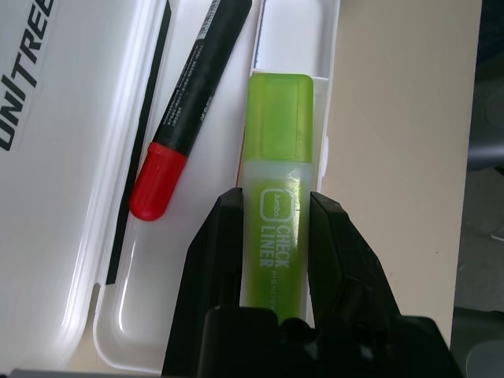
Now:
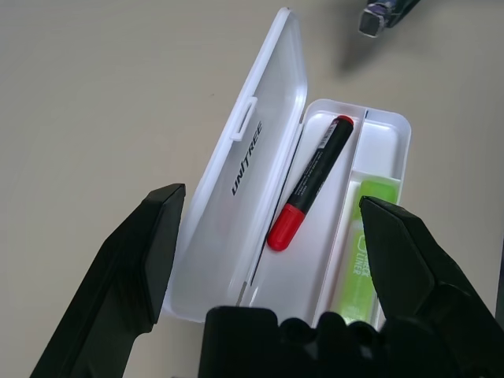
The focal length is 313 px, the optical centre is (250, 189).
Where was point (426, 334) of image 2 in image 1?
on the gripper
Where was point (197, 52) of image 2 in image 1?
out of view
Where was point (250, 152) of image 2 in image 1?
[32, 54]
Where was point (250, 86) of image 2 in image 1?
out of view
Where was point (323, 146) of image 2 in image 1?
[203, 36]
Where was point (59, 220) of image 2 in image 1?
out of view
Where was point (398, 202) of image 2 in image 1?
[326, 116]
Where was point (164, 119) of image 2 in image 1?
out of view
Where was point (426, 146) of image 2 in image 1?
[363, 22]
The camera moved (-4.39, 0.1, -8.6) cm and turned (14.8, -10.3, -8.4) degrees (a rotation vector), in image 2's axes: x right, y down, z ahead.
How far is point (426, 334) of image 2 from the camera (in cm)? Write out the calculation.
Same point in image 1: it moves with the camera, so can't triangulate
Depth ≈ 6.2 cm
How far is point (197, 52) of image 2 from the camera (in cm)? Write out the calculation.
Same point in image 1: out of view, so can't triangulate
Depth ≈ 33.2 cm
